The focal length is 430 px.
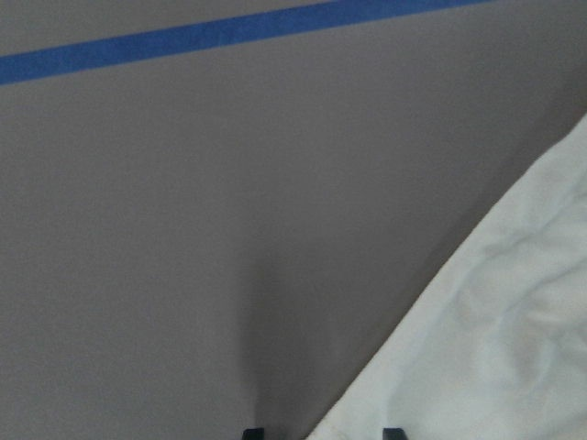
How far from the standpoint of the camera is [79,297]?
0.150 meters

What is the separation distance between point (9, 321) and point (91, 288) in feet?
0.097

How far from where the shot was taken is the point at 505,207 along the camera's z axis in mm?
165

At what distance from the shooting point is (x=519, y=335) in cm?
16.4

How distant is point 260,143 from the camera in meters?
0.157

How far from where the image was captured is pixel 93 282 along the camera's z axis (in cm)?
15.0

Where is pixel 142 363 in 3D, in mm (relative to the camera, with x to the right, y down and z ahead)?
(-54, 50, 152)

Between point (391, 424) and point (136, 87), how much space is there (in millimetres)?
155

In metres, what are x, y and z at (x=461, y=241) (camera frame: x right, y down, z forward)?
(0.065, 0.007, 0.166)

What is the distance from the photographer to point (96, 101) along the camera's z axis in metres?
0.152

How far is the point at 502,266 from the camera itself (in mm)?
164

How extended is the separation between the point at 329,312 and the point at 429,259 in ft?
0.143

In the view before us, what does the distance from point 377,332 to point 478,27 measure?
126 mm

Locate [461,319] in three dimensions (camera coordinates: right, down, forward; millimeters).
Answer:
(64, 37, 162)

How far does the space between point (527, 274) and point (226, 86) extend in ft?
0.444

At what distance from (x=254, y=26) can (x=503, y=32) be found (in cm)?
9.9

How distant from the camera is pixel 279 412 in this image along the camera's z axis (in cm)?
15.7

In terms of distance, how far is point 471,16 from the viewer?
0.549 feet
